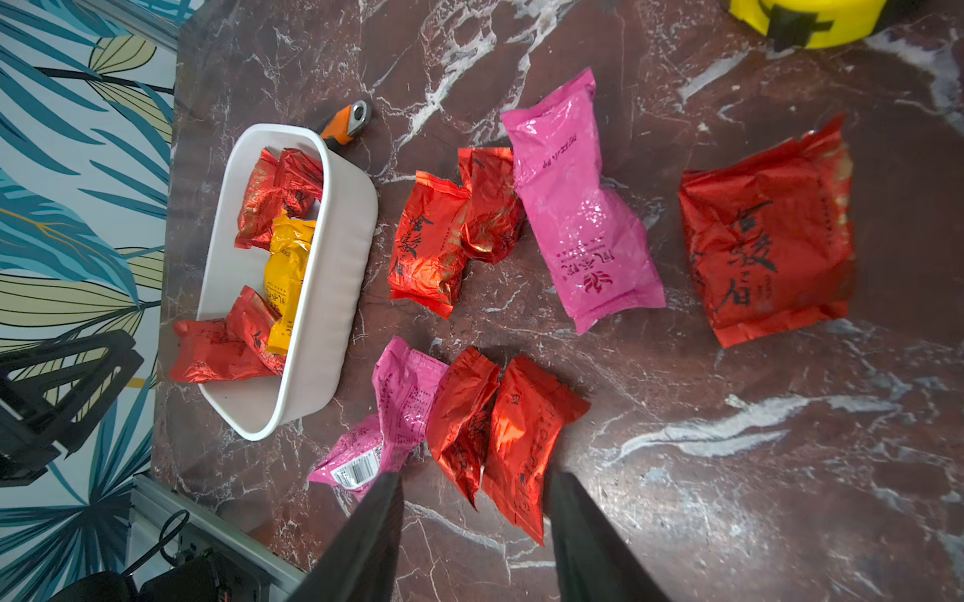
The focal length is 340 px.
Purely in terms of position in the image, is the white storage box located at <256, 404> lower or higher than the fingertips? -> Higher.
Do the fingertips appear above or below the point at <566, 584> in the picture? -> Above.
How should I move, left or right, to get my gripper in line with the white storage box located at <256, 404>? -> Left.
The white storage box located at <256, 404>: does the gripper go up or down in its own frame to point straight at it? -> Down.
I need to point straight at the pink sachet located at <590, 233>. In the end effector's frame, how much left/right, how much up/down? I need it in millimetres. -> 60mm right, 37mm up.
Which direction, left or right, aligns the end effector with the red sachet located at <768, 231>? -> Right.
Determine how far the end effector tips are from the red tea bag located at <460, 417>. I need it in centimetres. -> 11.0cm.
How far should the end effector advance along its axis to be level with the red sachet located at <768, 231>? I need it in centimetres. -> 8.3cm.
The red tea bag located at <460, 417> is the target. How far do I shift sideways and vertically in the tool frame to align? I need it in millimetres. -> 9mm left, 64mm down.
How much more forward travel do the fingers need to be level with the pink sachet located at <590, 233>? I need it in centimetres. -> 10.9cm.
